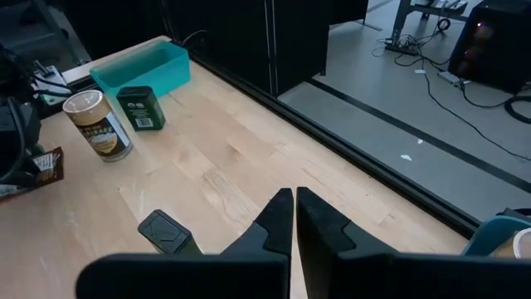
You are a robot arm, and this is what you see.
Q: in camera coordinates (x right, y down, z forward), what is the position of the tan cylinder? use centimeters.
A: (-27.6, -6.4, 40.8)
